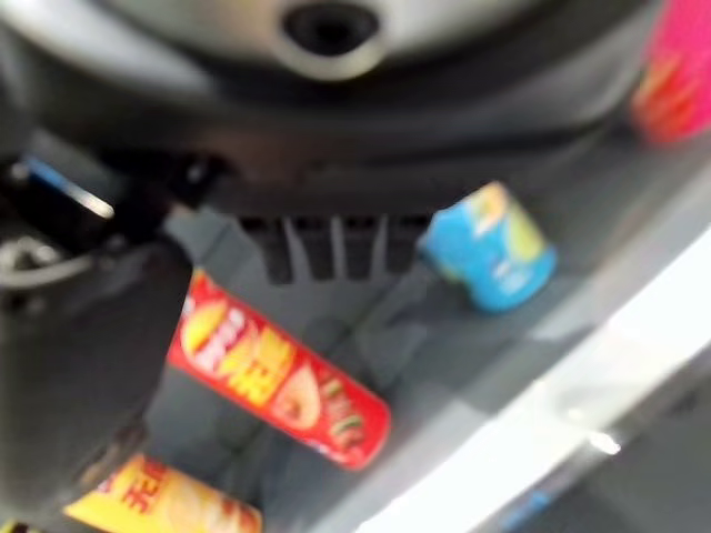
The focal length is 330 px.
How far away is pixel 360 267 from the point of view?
14.5cm

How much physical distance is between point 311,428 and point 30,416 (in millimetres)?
209

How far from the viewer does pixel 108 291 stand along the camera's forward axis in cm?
7.4

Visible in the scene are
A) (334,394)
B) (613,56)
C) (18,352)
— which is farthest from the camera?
(334,394)

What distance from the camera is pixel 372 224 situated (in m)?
0.115

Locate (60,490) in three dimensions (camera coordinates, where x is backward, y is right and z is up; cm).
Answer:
(-9.2, -8.2, -5.9)

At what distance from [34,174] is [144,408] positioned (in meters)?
0.071

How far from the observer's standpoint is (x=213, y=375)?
0.240m

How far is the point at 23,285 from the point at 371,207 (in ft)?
0.232

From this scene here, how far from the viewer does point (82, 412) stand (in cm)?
8.5

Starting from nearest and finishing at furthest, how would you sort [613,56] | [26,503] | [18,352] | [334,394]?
[613,56]
[18,352]
[26,503]
[334,394]

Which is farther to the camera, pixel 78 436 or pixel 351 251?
pixel 351 251

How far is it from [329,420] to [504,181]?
0.244 m

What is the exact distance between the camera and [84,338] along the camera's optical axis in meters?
0.074

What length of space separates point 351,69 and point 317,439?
0.271 metres

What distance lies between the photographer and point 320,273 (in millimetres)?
155

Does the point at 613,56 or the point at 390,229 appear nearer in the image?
the point at 613,56

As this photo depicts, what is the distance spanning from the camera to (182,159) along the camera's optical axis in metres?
0.061

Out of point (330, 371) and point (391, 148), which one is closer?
point (391, 148)

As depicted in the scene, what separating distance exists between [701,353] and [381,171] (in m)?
0.198

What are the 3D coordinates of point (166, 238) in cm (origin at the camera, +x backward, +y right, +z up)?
(-8.3, -4.6, 1.0)

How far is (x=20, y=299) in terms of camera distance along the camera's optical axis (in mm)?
65

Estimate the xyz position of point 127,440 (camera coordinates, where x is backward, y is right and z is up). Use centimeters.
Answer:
(-10.5, -7.1, -5.0)
